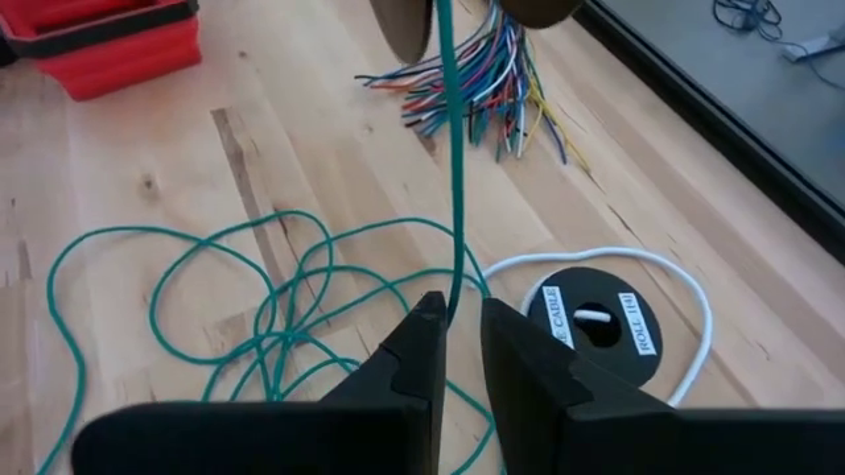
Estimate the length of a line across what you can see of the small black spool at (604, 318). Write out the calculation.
True size ≈ 6.7 cm
Edge pixels: (545, 280), (661, 355)
Apparent size = √((661 − 545)² + (355 − 280)²) = 138 px
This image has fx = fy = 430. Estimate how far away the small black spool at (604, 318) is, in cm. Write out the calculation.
Depth = focal length × true size / apparent size = 430 × 6.7 / 138 = 20.9 cm
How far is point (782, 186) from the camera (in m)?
0.32
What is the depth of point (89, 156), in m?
0.28
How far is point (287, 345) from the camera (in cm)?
22.6
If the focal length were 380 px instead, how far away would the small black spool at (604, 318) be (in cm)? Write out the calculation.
Depth = focal length × true size / apparent size = 380 × 6.7 / 138 = 18.4 cm
